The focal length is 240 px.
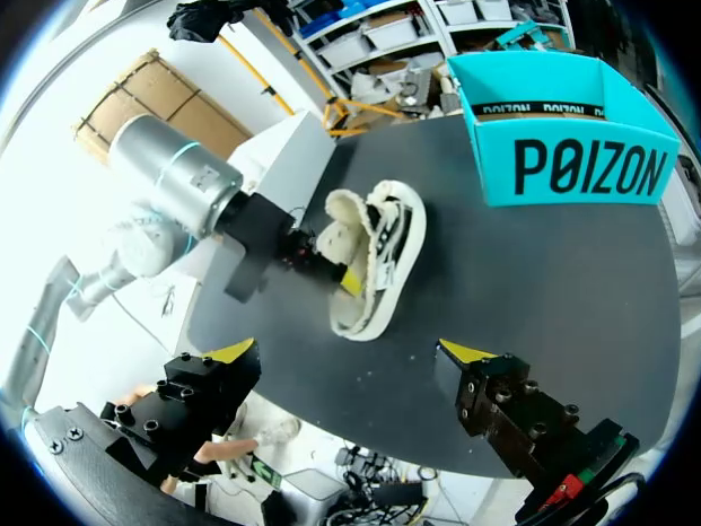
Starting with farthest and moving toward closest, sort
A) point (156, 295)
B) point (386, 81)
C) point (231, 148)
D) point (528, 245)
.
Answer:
point (386, 81) > point (231, 148) > point (156, 295) > point (528, 245)

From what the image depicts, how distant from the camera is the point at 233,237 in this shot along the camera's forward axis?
0.229 m

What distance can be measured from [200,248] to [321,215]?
1223 mm

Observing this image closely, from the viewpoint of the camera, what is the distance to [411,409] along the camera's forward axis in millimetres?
258

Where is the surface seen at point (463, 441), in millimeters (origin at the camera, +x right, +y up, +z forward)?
(137, -216, 204)

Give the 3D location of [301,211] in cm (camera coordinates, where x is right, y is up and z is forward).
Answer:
(-11.4, 12.1, 54.7)

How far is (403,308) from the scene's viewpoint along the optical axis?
33.0 cm

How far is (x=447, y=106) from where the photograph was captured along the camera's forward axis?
1316mm

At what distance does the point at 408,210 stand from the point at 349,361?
234 millimetres

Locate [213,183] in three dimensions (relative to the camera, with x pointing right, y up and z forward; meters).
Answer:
(-0.142, 0.083, 0.211)

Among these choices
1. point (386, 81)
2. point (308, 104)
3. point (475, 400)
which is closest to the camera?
point (475, 400)

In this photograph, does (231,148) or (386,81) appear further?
(386,81)

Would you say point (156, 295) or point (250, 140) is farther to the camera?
point (156, 295)

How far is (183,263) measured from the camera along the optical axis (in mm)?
1250

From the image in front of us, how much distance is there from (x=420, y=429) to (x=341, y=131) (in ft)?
6.775

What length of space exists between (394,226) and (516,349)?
228 millimetres

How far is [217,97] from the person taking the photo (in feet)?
4.294

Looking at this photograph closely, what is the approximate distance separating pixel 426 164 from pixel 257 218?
34.8 centimetres

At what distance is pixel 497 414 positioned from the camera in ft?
0.174

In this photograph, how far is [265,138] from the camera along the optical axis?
65.1cm

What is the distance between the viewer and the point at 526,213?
286 millimetres

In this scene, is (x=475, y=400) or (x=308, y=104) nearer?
(x=475, y=400)

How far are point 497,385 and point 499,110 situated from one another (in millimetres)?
564
